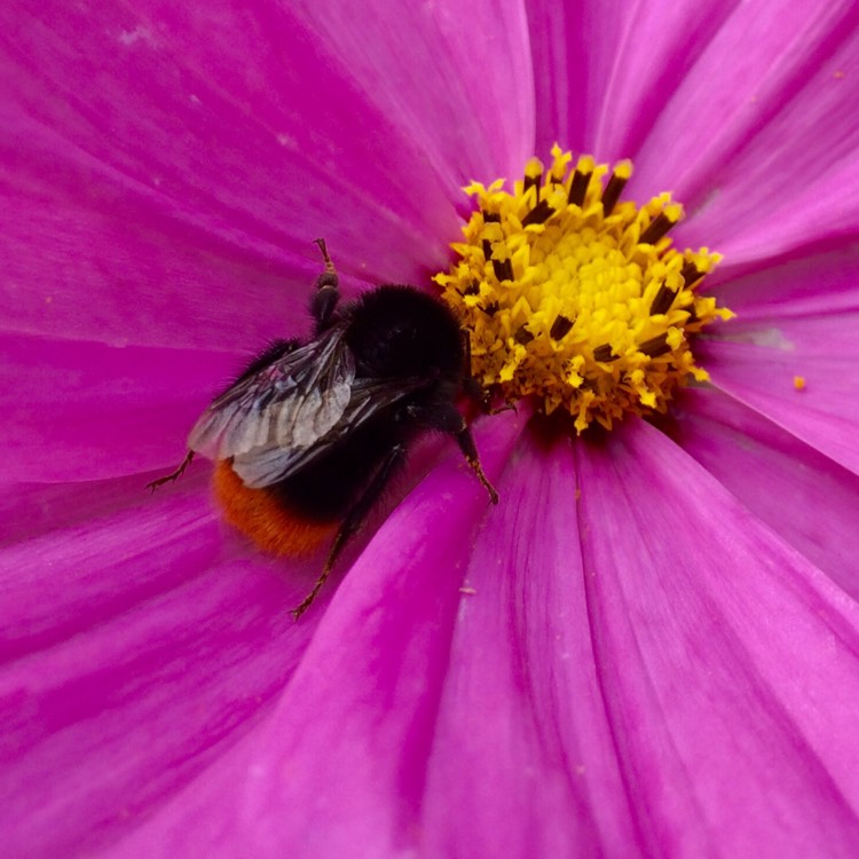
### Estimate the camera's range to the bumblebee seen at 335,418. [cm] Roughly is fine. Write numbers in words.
Eight centimetres

